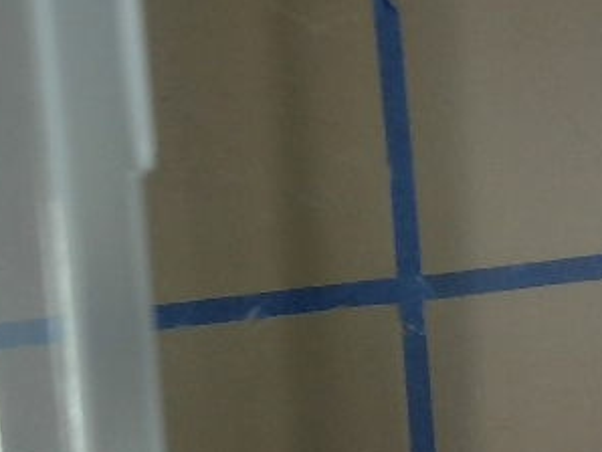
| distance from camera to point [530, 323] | 15.3 inches |
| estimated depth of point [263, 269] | 14.4 inches |
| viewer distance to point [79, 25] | 13.2 inches |
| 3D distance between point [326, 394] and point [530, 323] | 3.4 inches |
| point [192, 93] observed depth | 13.7 inches |
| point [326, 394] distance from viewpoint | 14.9 inches |
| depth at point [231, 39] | 13.6 inches |
